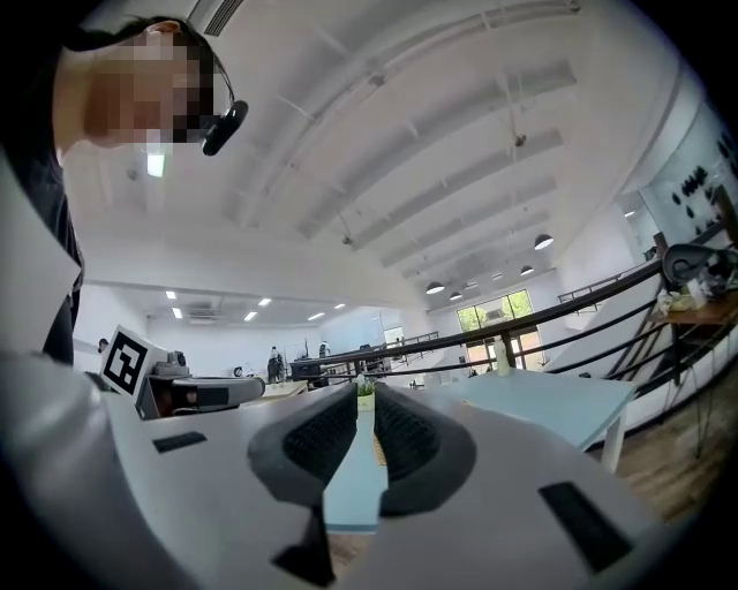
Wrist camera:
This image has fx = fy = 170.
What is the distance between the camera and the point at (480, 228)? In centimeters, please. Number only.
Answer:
441.9
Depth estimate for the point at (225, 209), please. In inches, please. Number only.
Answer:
88.9
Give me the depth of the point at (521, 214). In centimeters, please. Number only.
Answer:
378.2
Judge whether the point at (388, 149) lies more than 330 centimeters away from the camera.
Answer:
No
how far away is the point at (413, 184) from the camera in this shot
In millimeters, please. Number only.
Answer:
3115
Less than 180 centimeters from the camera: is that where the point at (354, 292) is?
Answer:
No
